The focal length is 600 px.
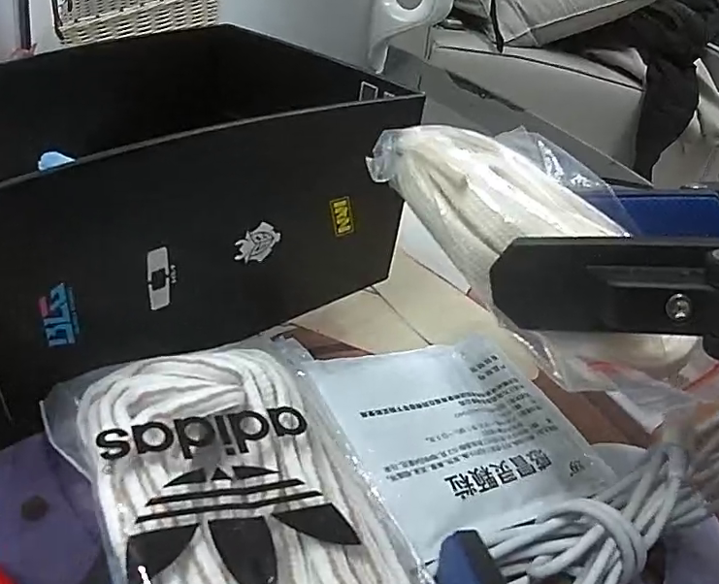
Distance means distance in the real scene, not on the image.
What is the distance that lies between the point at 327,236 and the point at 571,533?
111 millimetres

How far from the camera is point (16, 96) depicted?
0.630 feet

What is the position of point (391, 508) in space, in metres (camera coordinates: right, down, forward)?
(0.008, 0.049, 0.129)

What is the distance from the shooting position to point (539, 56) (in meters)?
1.27

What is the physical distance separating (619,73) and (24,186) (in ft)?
5.14

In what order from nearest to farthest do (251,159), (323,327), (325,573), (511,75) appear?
1. (325,573)
2. (251,159)
3. (323,327)
4. (511,75)

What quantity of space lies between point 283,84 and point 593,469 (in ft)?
0.60

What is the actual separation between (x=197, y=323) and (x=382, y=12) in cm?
36.7

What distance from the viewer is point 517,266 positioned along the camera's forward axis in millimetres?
119

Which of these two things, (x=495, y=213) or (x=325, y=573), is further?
(x=495, y=213)

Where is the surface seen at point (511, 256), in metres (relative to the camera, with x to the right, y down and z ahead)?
(0.031, -0.008, 0.119)

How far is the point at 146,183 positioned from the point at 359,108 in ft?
0.22

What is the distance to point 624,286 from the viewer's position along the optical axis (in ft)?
0.34

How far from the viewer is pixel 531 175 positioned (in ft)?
0.46

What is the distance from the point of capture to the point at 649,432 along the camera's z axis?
0.19 metres

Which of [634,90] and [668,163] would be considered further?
[668,163]

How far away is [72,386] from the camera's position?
0.14 metres

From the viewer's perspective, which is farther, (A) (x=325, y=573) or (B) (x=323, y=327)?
(B) (x=323, y=327)

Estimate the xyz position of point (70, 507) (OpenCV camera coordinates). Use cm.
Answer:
(-7.1, 5.2, 12.8)

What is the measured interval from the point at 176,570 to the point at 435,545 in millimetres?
59

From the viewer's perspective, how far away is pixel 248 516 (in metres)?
0.11

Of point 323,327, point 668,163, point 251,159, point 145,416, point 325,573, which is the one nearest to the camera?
point 325,573

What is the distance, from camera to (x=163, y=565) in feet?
0.30
